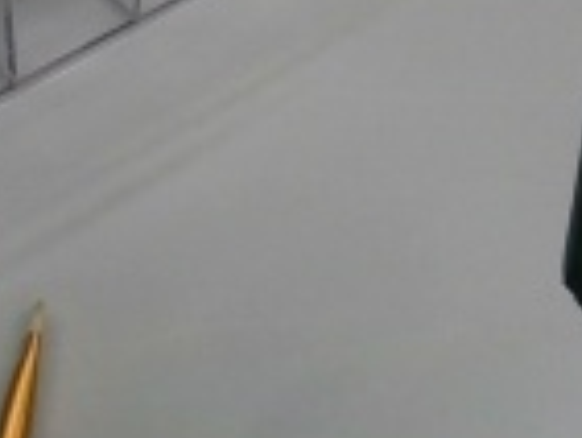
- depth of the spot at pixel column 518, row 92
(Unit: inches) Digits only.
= 10.3
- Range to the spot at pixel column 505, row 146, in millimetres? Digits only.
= 251
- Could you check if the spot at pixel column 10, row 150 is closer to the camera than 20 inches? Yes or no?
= yes
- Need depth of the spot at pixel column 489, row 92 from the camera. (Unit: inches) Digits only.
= 10.3
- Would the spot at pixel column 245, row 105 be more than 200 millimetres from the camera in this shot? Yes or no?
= yes
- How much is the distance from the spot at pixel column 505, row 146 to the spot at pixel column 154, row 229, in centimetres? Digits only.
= 10.0
